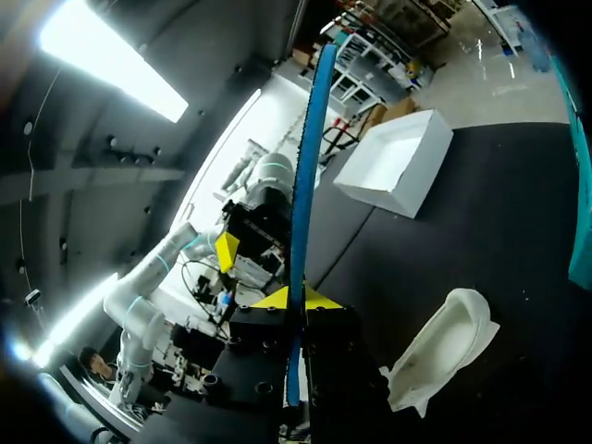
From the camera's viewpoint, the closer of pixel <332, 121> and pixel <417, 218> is pixel <417, 218>.
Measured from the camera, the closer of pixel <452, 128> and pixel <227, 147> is pixel <452, 128>.
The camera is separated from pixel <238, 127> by four hundred thirty-eight centimetres.
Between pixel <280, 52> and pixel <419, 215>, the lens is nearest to pixel <419, 215>.
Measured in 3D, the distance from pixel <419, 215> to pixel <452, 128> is one hundred seventy-eight centimetres.
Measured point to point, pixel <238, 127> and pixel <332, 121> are two hundred forty-three centimetres apart.
